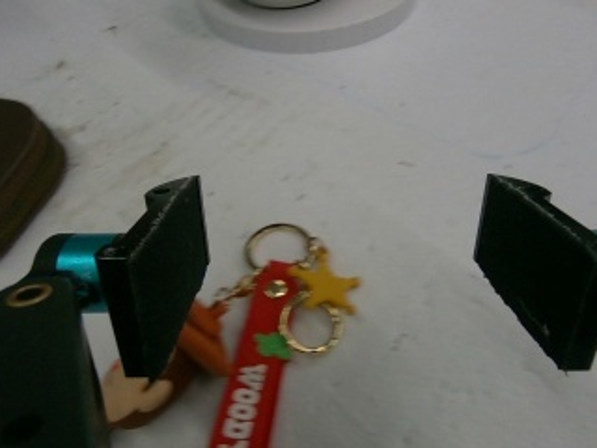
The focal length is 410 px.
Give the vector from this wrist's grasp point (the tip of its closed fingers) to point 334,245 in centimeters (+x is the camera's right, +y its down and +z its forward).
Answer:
(0.4, 0.1, 6.3)

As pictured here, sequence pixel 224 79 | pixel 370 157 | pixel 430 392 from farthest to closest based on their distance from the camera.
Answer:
pixel 224 79, pixel 370 157, pixel 430 392

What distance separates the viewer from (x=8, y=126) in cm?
20.1

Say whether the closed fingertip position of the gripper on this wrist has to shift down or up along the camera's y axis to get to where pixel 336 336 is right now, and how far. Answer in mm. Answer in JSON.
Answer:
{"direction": "down", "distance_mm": 34}

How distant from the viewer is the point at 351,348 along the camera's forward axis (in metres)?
0.15

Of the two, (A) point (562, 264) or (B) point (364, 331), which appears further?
(B) point (364, 331)

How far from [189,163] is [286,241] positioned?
0.240 feet

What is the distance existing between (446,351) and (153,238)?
11.1cm

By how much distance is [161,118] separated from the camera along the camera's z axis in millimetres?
236

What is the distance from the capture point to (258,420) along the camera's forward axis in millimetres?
131

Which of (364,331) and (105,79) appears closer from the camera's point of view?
(364,331)

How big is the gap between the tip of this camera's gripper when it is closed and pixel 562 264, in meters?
0.05

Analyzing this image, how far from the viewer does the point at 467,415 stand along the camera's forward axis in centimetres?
13.1

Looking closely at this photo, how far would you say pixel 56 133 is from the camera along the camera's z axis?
0.770 feet

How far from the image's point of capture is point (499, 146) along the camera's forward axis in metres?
0.20

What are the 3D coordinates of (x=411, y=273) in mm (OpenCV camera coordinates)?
(46, 20, 164)

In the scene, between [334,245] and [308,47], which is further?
[308,47]

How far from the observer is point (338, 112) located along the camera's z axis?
227mm

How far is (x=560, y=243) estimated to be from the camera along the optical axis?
0.259 ft

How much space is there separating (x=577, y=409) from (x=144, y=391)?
5.67 inches

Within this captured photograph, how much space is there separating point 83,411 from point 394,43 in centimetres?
27.2

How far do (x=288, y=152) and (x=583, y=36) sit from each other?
21.1 centimetres

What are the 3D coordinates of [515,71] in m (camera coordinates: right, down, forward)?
(0.130, -0.091, 0.238)

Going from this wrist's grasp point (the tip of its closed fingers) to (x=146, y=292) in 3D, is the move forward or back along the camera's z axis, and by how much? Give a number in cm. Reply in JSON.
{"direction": "back", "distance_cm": 3.2}

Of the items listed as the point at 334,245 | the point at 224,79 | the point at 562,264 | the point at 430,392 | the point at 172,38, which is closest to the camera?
the point at 562,264

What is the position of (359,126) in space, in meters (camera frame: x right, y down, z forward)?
(0.033, -0.053, 0.219)

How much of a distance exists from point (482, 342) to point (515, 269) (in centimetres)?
6.3
